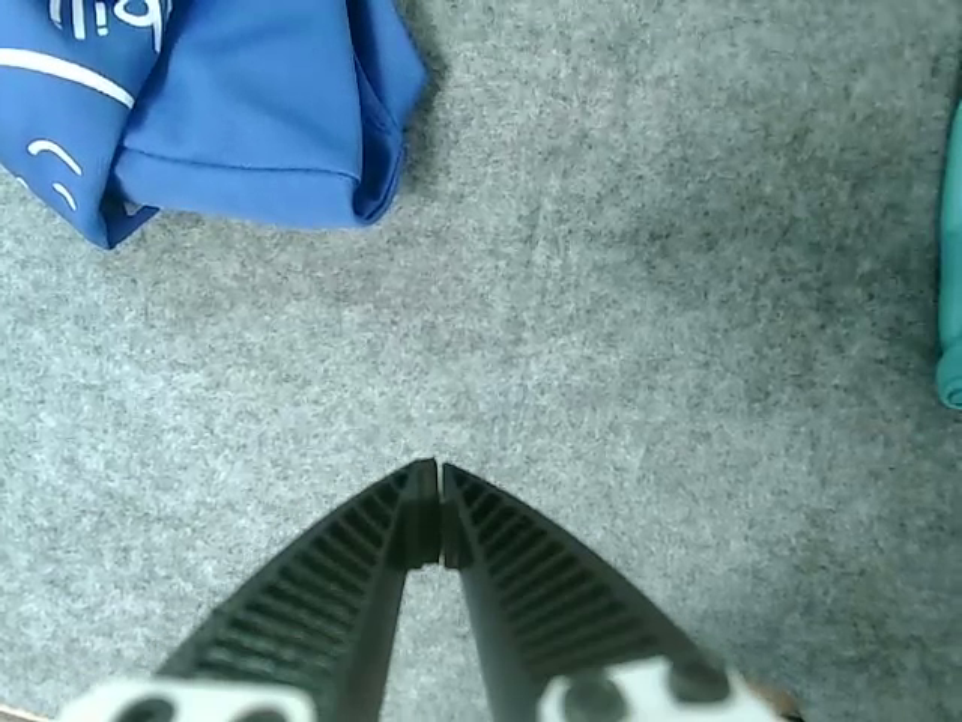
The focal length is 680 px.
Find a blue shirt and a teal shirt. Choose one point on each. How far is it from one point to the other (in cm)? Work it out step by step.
Blue shirt: at (241, 106), depth ≈ 19.5 cm
Teal shirt: at (950, 286), depth ≈ 21.5 cm
Gap in the image plane ≈ 22.3 cm
Depth gap = 21.5 − 19.5 = 2.0 cm
Distance = √(gap in the image plane² + depth gap²) = √(22.3² + 2.0²) = 22.4 cm
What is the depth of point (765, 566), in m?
0.240
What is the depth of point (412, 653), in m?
0.260
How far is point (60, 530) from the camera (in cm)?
27.5
